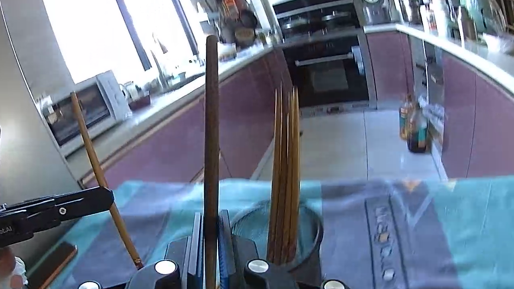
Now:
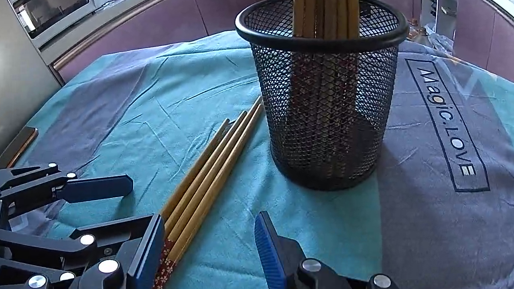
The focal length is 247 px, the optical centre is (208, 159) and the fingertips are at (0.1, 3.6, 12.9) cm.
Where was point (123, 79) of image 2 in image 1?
[149, 220]
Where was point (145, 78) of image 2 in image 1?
[168, 223]
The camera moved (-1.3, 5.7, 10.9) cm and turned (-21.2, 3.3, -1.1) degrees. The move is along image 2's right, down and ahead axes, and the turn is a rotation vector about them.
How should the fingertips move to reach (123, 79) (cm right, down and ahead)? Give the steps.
Same point in image 1: (149, 220)
Lens distortion: too large to triangulate
Depth by eye: about 30.3 cm
Right of the camera: about -11.3 cm
Down from the camera: about -10.7 cm
Offset = (right, down, depth) - fingertips = (-11.3, -10.7, 30.3) - (0.1, 3.6, 12.9) = (-11.4, -14.3, 17.4) cm
Between the fingers? no
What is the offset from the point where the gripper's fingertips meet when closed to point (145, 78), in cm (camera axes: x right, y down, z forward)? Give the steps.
Same point in image 1: (168, 223)
Lens distortion: too large to triangulate
Depth by eye: about 28.0 cm
Right of the camera: about -7.5 cm
Down from the camera: about -9.8 cm
Offset = (right, down, depth) - fingertips = (-7.5, -9.8, 28.0) - (0.1, 3.6, 12.9) = (-7.6, -13.4, 15.1) cm
Between the fingers? no
